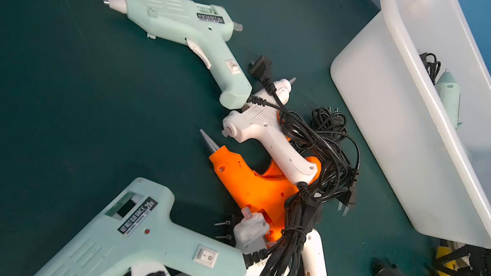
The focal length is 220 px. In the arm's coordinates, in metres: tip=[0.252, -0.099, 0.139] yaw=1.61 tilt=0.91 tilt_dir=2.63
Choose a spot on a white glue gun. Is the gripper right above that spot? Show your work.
White glue gun: at (252, 123)
Spot straight below the gripper: (217, 251)
Error right in the image ~ 0.035 m
Error up in the image ~ 0.104 m
Image right, in the arm's axes = (cos(yaw), sin(yaw)) = (cos(1.61), sin(1.61)) = (-0.039, 0.999)
Image up, in the arm's axes = (-sin(yaw), cos(yaw)) = (-0.999, -0.039)
Move = error right * image right + error up * image up = 0.035 * (-0.039, 0.999) + 0.104 * (-0.999, -0.039) = (-0.105, 0.031) m
Goal = tip + move = (0.252, -0.099) + (-0.105, 0.031) = (0.147, -0.068) m
Distance to move = sqrt((-0.105)**2 + 0.031**2) = 0.109 m
Lined up (within 0.02 m)? 0.109 >= 0.02, so no
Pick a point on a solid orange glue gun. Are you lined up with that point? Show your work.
Solid orange glue gun: at (261, 193)
Spot straight below the gripper: (217, 251)
Error right in the image ~ 0.049 m
Error up in the image ~ 0.042 m
Image right, in the arm's axes = (cos(yaw), sin(yaw)) = (cos(1.61), sin(1.61)) = (-0.039, 0.999)
Image up, in the arm's axes = (-sin(yaw), cos(yaw)) = (-0.999, -0.039)
Move = error right * image right + error up * image up = 0.049 * (-0.039, 0.999) + 0.042 * (-0.999, -0.039) = (-0.044, 0.047) m
Goal = tip + move = (0.252, -0.099) + (-0.044, 0.047) = (0.208, -0.052) m
Distance to move = sqrt((-0.044)**2 + 0.047**2) = 0.064 m
Lined up (within 0.02 m)? 0.064 >= 0.02, so no
